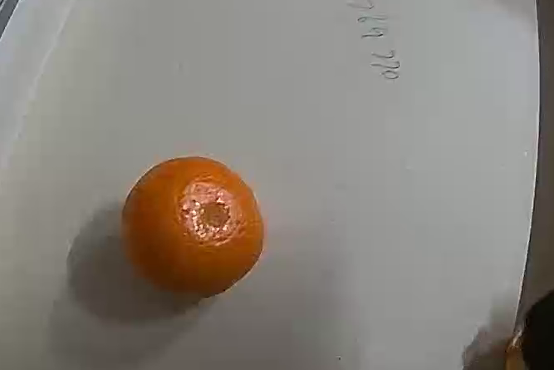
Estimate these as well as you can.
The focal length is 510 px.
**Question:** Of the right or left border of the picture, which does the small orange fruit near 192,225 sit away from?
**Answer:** Right.

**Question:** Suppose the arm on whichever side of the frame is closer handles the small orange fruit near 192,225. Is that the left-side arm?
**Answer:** Yes.

